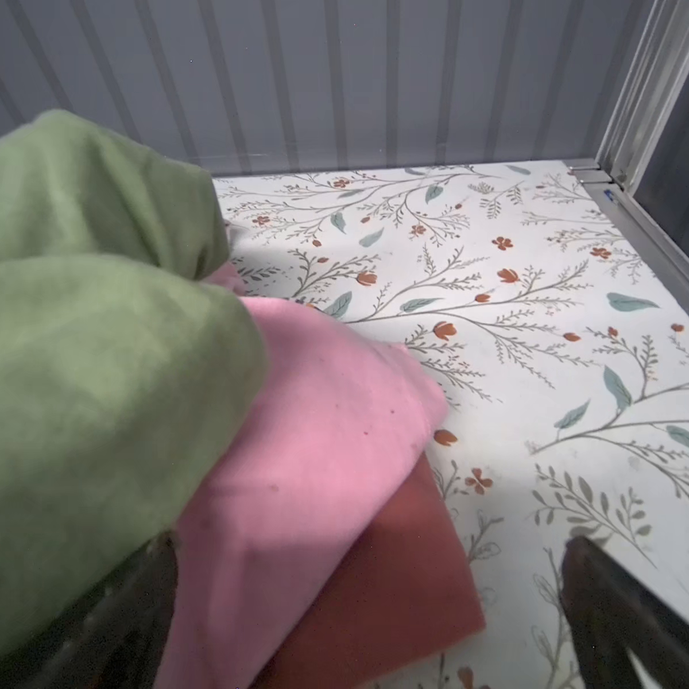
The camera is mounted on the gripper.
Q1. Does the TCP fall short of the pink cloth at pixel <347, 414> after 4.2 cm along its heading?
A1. yes

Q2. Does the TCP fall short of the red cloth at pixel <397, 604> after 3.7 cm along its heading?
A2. no

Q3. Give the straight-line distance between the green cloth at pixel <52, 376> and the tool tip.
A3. about 7.5 cm

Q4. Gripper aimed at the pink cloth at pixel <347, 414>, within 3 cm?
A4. yes

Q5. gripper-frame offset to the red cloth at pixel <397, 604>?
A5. right: 1.0 cm / down: 4.7 cm / forward: 1.7 cm

